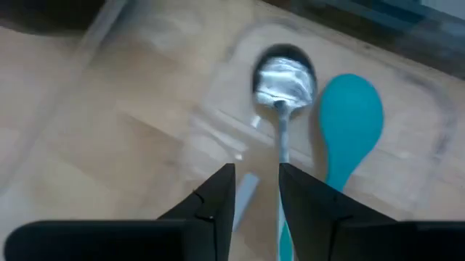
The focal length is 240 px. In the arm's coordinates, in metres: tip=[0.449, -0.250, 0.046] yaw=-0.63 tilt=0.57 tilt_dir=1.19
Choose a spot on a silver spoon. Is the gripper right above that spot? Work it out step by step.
Silver spoon: pixel (283, 78)
Going straight down, the gripper lands at: (259, 173)
Gap right in the image ≈ 0.016 m
Gap up in the image ≈ 0.054 m
Image right, in the arm's axes = (cos(yaw), sin(yaw)) = (cos(-0.63), sin(-0.63)) = (0.808, -0.589)
Image up, in the arm's axes = (-sin(yaw), cos(yaw)) = (0.589, 0.808)
Move = gap right × image right + gap up × image up = 0.016 × (0.808, -0.589) + 0.054 × (0.589, 0.808) = (0.045, 0.034) m
New position = tip + move = (0.449, -0.250) + (0.045, 0.034) = (0.494, -0.216) m
Length of the move = √(0.045² + 0.034²) = 0.056 m
Lined up (within 0.02 m)? 0.056 ≥ 0.02, so no
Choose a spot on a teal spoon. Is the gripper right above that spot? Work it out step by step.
Teal spoon: pixel (350, 123)
Going straight down, the gripper lands at: (259, 173)
Gap right in the image ≈ 0.055 m
Gap up in the image ≈ 0.029 m
Image right, in the arm's axes = (cos(yaw), sin(yaw)) = (cos(-0.63), sin(-0.63)) = (0.808, -0.589)
Image up, in the arm's axes = (-sin(yaw), cos(yaw)) = (0.589, 0.808)
Move = gap right × image right + gap up × image up = 0.055 × (0.808, -0.589) + 0.029 × (0.589, 0.808) = (0.062, -0.009) m
New position = tip + move = (0.449, -0.250) + (0.062, -0.009) = (0.511, -0.259) m
Length of the move = √(0.062² + (-0.009)²) = 0.063 m
Lined up (within 0.02 m)? 0.063 ≥ 0.02, so no
